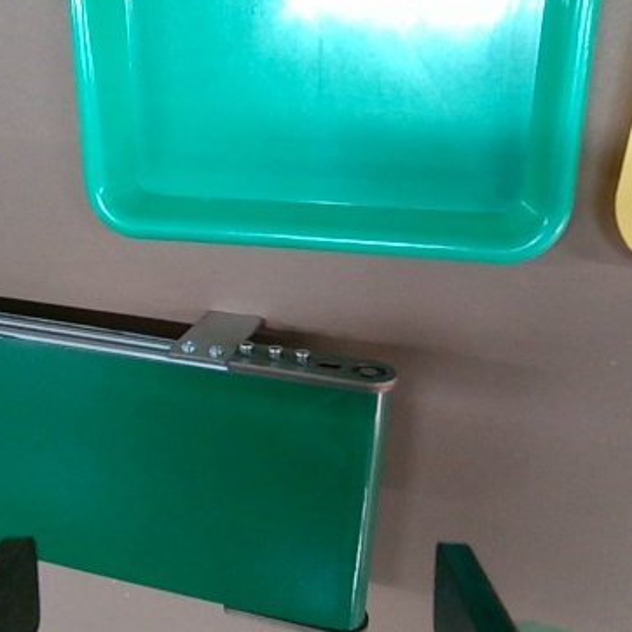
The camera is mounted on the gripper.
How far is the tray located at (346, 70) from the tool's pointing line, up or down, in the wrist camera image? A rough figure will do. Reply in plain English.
Nudge it 6 inches up.

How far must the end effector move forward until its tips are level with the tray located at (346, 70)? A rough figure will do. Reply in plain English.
Roughly 8 inches.

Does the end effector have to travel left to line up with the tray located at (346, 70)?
no

